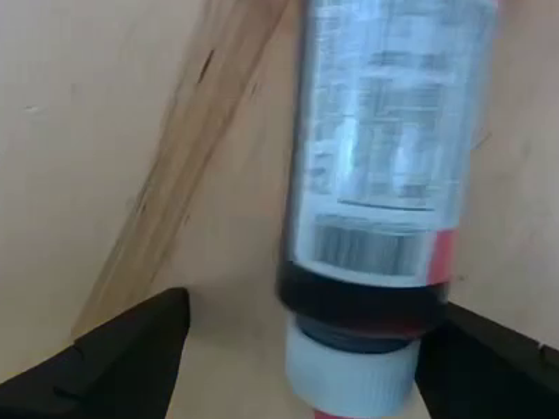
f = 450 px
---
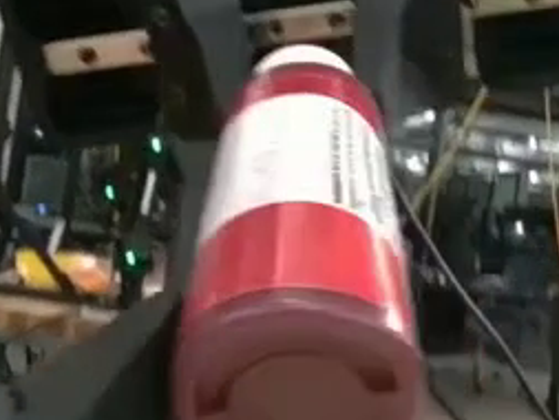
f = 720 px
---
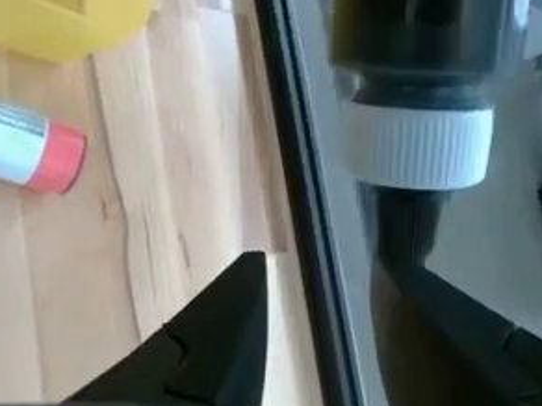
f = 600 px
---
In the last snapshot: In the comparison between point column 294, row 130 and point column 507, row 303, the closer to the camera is point column 294, row 130.
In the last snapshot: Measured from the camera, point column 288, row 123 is 0.43 metres away.
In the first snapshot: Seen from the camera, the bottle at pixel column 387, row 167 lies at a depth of 0.07 metres.
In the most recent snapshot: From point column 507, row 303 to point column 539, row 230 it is 0.43 metres.
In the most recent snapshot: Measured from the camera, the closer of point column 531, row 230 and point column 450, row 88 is point column 450, row 88.
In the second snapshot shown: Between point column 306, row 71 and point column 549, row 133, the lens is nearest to point column 306, row 71.
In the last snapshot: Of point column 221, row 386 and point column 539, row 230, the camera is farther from point column 539, row 230.
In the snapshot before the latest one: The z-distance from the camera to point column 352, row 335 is 0.09 metres.
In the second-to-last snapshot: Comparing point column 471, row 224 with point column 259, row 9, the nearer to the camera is point column 259, row 9.
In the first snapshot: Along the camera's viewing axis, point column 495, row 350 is 0.07 metres out.
